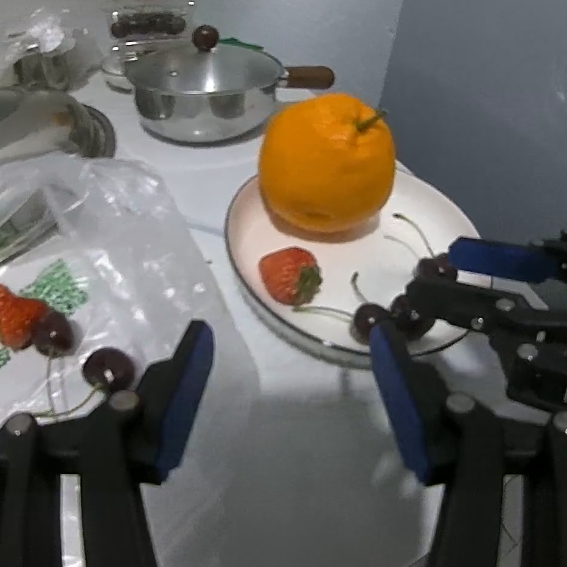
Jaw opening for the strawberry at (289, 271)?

Around 3.2 cm.

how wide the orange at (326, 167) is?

Around 8.7 cm.

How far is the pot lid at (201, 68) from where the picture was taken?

Around 33.9 cm.

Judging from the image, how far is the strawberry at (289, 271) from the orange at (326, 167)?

Around 6.3 cm.

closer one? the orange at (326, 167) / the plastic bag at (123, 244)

The plastic bag.

